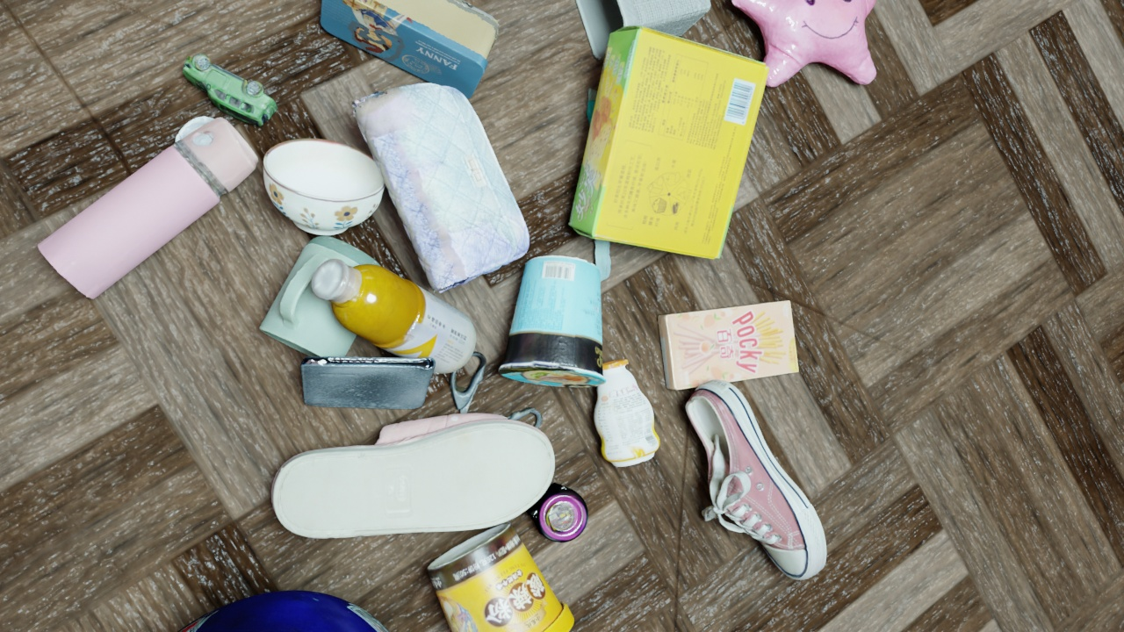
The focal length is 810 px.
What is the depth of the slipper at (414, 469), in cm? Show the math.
Edges: (275, 514), (555, 458)
True size across the view ≈ 28.1 cm
Size in pixels = sqrt((555 - 275)^2 + (514 - 458)^2) = 286 px
Depth = focal length * true size / size in pixels = 810 * 28.1 / 286 = 79.6 cm
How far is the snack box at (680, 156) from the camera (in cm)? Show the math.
Edges: (691, 40), (644, 248)
True size across the view ≈ 22.2 cm
Size in pixels = sqrt((691 - 644)^2 + (248 - 40)^2) = 213 px
Depth = focal length * true size / size in pixels = 810 * 22.2 / 213 = 84.4 cm
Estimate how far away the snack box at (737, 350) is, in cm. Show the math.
Edges: (661, 353), (795, 337)
True size across the view ≈ 15.2 cm
Size in pixels = sqrt((795 - 661)^2 + (353 - 337)^2) = 135 px
Depth = focal length * true size / size in pixels = 810 * 15.2 / 135 = 91.2 cm
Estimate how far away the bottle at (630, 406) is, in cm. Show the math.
Edges: (609, 361), (634, 465)
True size across the view ≈ 11.3 cm
Size in pixels = sqrt((634 - 609)^2 + (465 - 361)^2) = 107 px
Depth = focal length * true size / size in pixels = 810 * 11.3 / 107 = 85.5 cm
